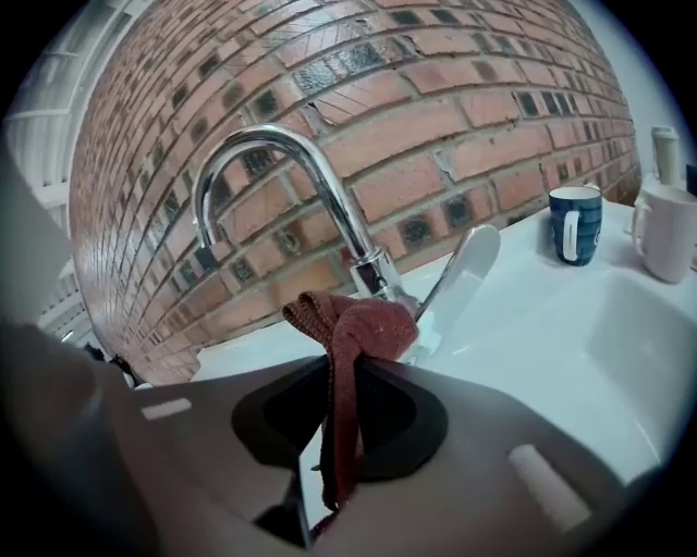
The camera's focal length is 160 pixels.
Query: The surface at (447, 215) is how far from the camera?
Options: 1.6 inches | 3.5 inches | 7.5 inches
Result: 7.5 inches
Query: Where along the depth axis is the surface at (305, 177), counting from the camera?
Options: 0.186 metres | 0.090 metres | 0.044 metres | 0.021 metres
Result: 0.186 metres
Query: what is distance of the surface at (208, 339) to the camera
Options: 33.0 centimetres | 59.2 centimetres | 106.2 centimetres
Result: 33.0 centimetres
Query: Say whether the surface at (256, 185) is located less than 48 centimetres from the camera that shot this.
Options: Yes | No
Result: Yes
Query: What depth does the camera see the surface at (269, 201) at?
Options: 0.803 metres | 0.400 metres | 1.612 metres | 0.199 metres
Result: 0.199 metres
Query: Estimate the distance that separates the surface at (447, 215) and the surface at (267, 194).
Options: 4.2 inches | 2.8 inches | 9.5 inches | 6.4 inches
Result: 9.5 inches
